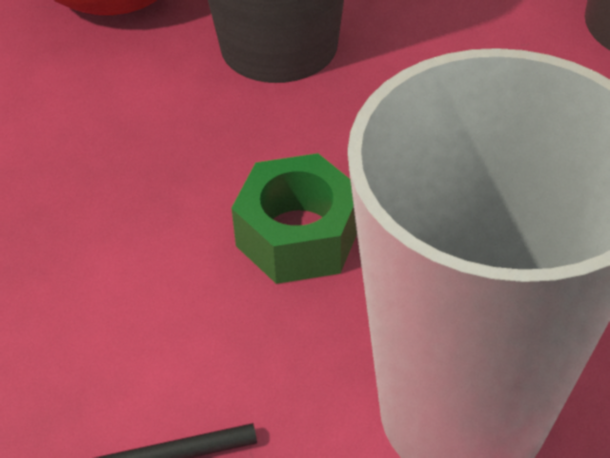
Is it more than 13 centimeters from the camera to the spot at 476,218?
[1] No
[2] Yes

2

Please report the distance between the lens and the spot at 329,252.
[1] 19.8 centimeters
[2] 34.1 centimeters
[3] 58.9 centimeters

2

Report the depth value at the nut at 290,194.
[1] 71.2 centimeters
[2] 36.4 centimeters
[3] 18.6 centimeters
[4] 139.6 centimeters

2

Depth to the spot at 517,391, please.
[1] 42.6 centimeters
[2] 24.9 centimeters

2

How far away from the viewer does the cup at 493,200 sit?
[1] 56.0 centimeters
[2] 28.5 centimeters

2

Along the viewing direction, how far away is the spot at 488,377?
[1] 13.3 centimeters
[2] 24.3 centimeters

2

If you stretched a string from the spot at 338,202 straight to the nut at 290,194, how long would it be?

2.5 centimeters

